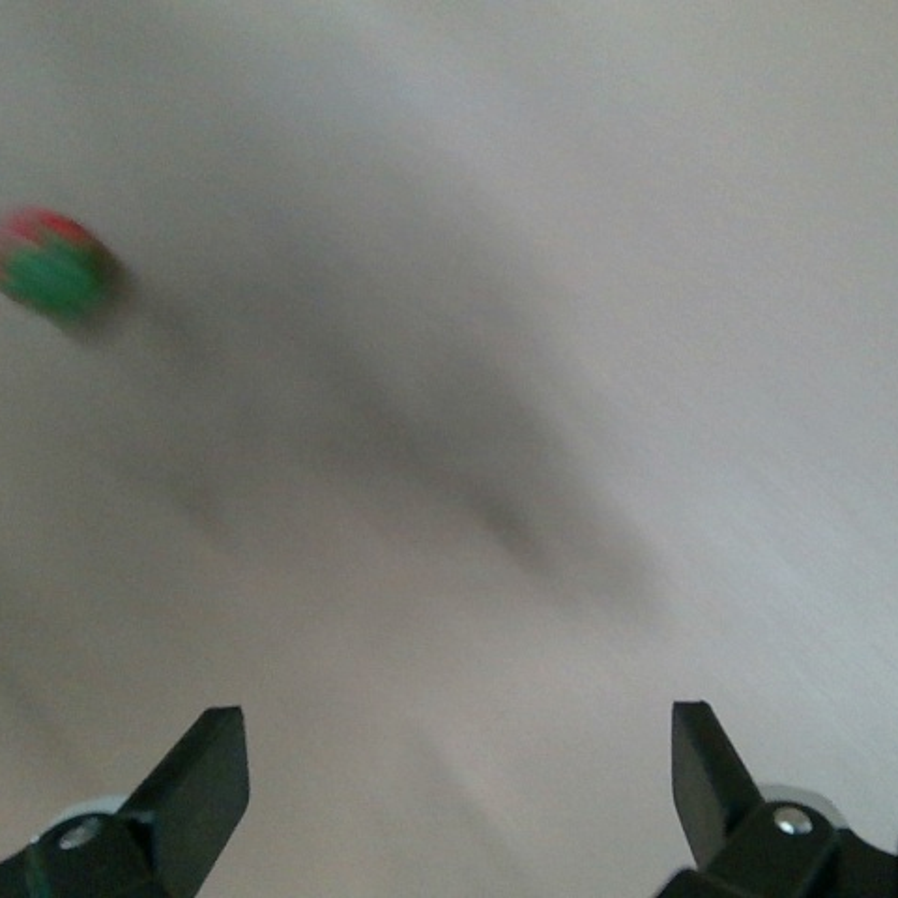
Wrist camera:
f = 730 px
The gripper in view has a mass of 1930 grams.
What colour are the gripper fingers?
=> The gripper fingers are black.
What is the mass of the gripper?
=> 1930 grams
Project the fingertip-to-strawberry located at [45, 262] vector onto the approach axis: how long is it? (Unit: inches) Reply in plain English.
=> The fingertips would draw level with the strawberry located at [45, 262] after a forward move of 2.9 inches.
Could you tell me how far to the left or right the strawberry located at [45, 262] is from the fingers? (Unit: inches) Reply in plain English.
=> I need to move sideways to line up with the strawberry located at [45, 262], and the move is 5.2 inches left.
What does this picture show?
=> A blurry view of a pale surface with a small, rounded object at the left edge and two gripper fingers at the bottom.
